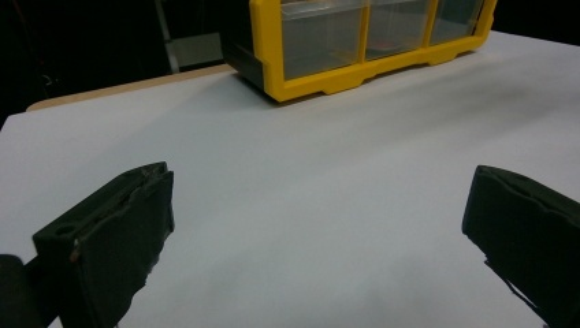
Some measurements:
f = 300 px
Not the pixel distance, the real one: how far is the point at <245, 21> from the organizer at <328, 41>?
They're about 97 millimetres apart.
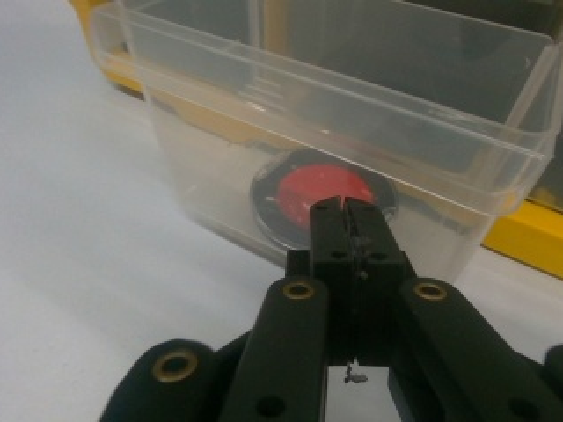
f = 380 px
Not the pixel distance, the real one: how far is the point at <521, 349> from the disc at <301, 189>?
They're about 113 millimetres apart.
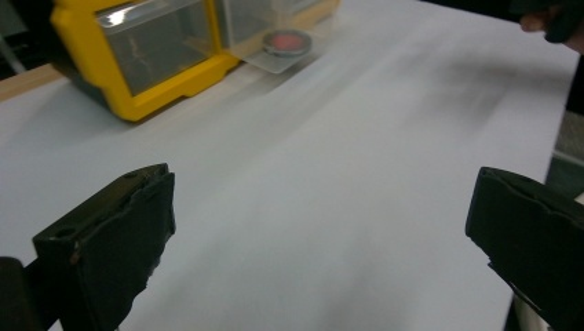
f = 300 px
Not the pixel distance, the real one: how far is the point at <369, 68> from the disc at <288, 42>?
They're about 127 millimetres apart.
